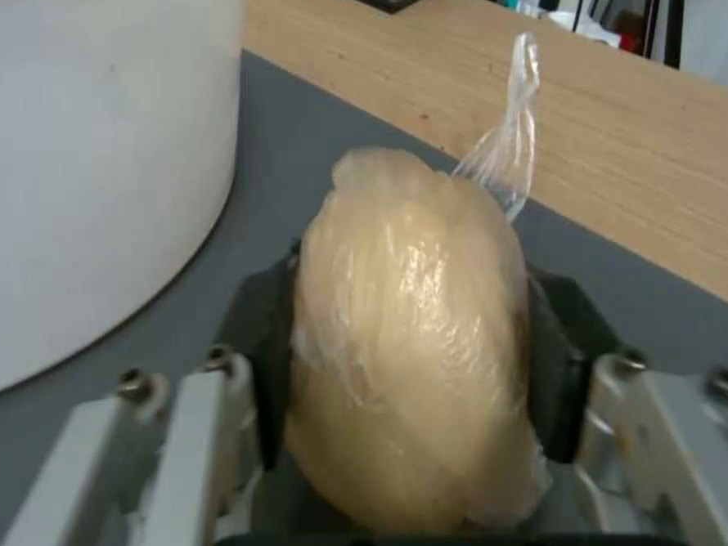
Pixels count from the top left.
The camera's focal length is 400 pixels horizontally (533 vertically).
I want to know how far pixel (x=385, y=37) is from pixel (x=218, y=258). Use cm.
21.4 centimeters
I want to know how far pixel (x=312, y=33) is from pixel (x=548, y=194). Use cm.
19.1 centimeters
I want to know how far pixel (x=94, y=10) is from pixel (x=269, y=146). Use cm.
11.8 centimeters
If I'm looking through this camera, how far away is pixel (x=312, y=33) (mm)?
293 millimeters
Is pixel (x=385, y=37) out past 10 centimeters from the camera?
yes
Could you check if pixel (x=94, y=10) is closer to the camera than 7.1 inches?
yes
